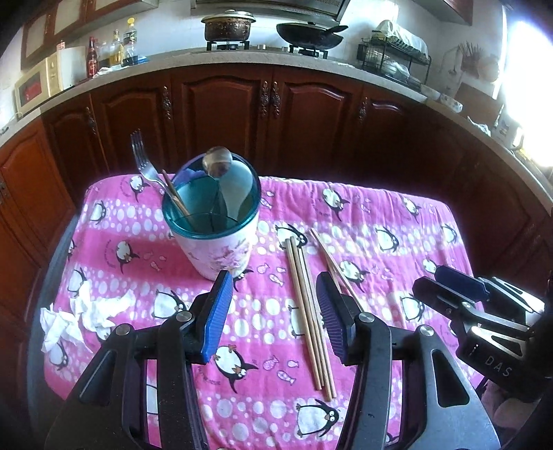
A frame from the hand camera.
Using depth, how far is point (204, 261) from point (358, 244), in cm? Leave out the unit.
26.8
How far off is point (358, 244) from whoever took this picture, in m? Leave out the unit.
0.366
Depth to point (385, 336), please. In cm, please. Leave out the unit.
6.3
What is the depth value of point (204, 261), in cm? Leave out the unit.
24.6
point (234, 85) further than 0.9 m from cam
No.
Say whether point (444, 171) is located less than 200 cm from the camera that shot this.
Yes.
